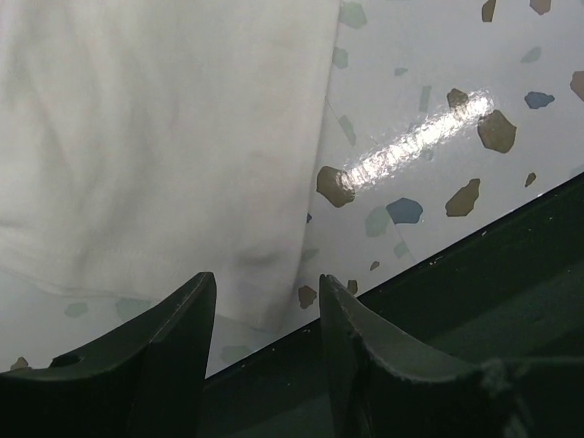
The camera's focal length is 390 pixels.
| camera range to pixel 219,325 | 18.0 cm |
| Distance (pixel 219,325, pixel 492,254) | 12.7 cm |
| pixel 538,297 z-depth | 17.5 cm |
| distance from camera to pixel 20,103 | 15.5 cm |
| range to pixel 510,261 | 17.3 cm |
